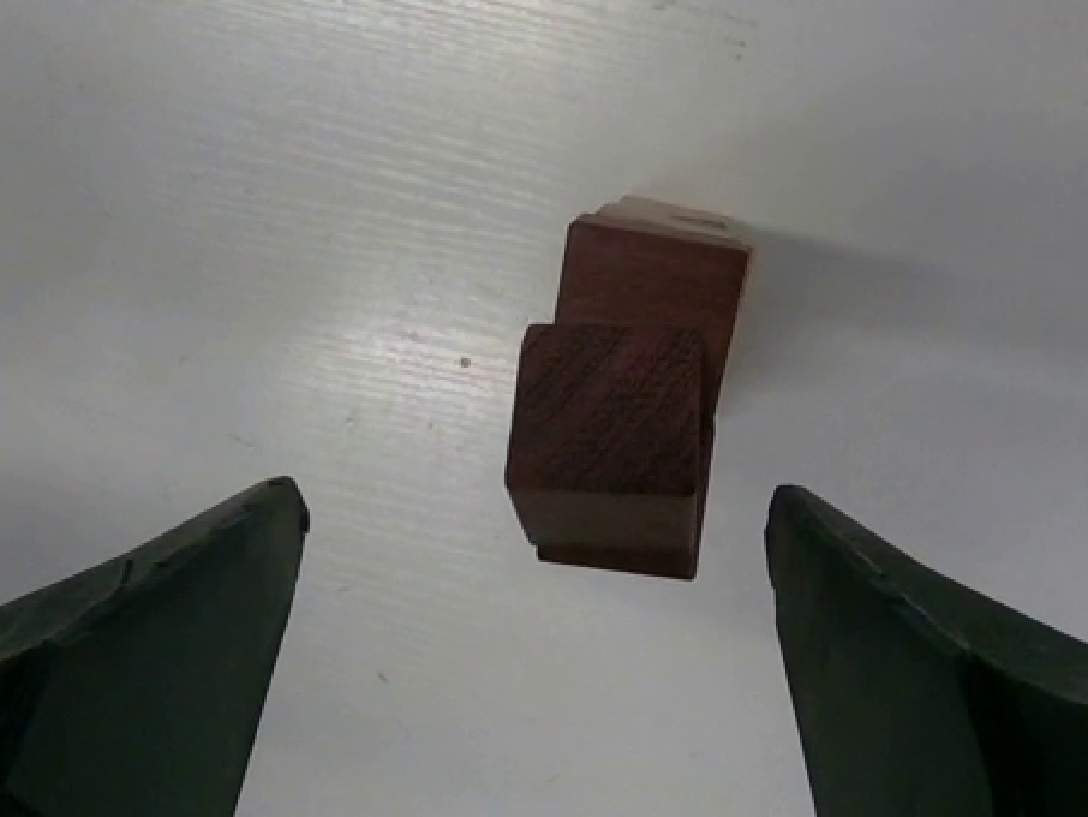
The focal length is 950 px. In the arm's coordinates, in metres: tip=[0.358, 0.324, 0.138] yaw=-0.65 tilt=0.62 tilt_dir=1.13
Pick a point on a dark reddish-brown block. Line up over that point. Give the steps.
Dark reddish-brown block: at (606, 443)
Where the gripper would land: (530, 506)
Error right in the image ≈ 0.011 m
Error up in the image ≈ 0.010 m
Image right, in the arm's axes = (cos(yaw), sin(yaw)) = (cos(-0.65), sin(-0.65)) = (0.796, -0.605)
Image up, in the arm's axes = (-sin(yaw), cos(yaw)) = (0.605, 0.796)
Move = error right × image right + error up × image up = 0.011 × (0.796, -0.605) + 0.010 × (0.605, 0.796) = (0.015, 0.001) m
Goal = tip + move = (0.358, 0.324) + (0.015, 0.001) = (0.373, 0.325) m
Length of the move = √(0.015² + 0.001²) = 0.015 m
Lined up before moving (within 0.02 m)? 0.015 < 0.02, so yes
